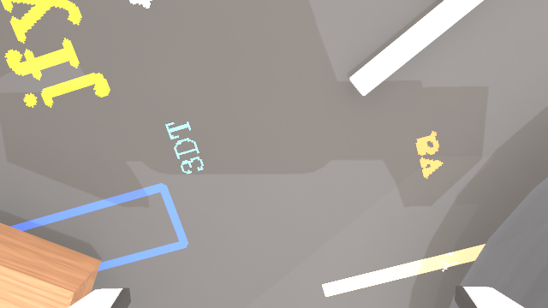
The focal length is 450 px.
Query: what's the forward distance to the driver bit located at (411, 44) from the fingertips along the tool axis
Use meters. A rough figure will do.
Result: Roughly 0.03 meters ahead of the tips.
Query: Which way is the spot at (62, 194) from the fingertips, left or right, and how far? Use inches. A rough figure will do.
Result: Close to 3 inches to the left.
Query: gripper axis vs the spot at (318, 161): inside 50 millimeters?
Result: Yes.
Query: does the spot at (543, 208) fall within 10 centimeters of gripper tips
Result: Yes.
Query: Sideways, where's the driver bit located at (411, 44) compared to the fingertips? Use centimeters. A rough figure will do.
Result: Close to 3 centimeters to the right.
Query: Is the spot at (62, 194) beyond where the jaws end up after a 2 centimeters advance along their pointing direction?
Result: Yes.
